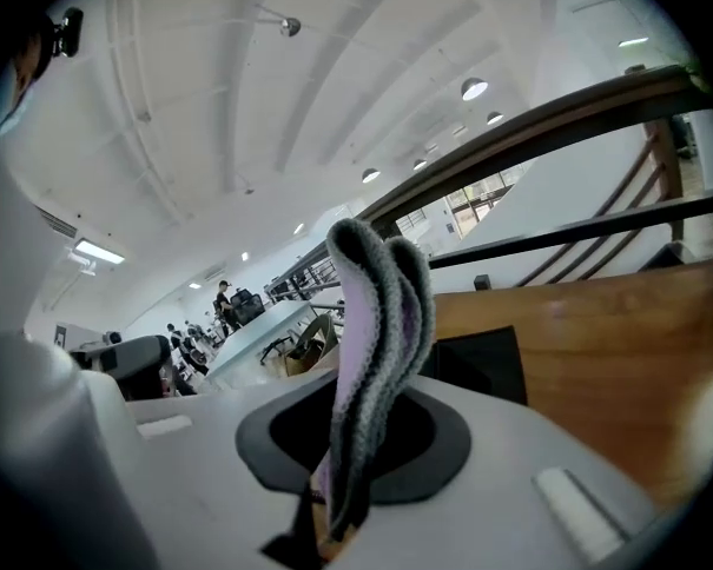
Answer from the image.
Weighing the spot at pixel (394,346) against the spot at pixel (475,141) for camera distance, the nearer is the spot at pixel (394,346).
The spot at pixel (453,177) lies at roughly 13.8 inches from the camera.
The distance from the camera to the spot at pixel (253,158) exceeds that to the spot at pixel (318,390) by 128.7 inches.
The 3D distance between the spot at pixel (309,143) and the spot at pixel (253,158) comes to 56.8 inches.
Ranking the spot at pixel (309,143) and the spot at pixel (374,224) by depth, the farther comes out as the spot at pixel (309,143).
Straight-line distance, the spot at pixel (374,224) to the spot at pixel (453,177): 11.6 inches.
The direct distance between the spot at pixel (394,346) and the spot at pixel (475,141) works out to 17.8 inches.
